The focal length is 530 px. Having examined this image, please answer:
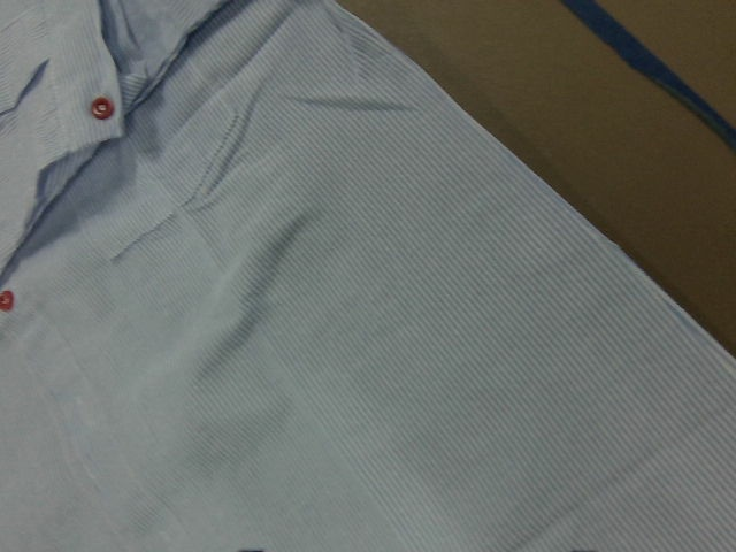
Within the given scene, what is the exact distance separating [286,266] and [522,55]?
0.495 feet

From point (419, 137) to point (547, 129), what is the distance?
5.9cm

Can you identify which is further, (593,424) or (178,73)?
(178,73)

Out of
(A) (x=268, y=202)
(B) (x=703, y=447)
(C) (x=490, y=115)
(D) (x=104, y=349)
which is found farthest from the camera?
(D) (x=104, y=349)

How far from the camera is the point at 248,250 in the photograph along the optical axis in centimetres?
28.0

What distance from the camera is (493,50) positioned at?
0.250m

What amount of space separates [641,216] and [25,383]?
0.351m

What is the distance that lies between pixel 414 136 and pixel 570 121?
71 mm

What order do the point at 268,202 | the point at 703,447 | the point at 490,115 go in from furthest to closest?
1. the point at 268,202
2. the point at 490,115
3. the point at 703,447

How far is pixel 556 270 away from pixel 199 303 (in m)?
0.183

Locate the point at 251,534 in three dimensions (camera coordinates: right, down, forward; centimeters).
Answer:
(-6.0, 13.3, 27.2)

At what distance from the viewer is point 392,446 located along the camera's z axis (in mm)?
248

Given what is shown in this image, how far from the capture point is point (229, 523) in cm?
27.5

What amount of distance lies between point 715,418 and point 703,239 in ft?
0.239

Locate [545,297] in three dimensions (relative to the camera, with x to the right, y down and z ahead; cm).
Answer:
(7.9, 1.0, 23.7)

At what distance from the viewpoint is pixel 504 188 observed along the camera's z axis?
0.799 feet

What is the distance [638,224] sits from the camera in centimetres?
22.8

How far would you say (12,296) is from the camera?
32.6 centimetres

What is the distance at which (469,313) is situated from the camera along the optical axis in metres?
0.246

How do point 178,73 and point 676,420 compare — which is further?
point 178,73

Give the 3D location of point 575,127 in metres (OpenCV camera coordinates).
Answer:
(0.092, -0.066, 0.237)

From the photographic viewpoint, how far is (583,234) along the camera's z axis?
9.13 inches

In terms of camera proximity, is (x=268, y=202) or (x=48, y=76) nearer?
(x=268, y=202)
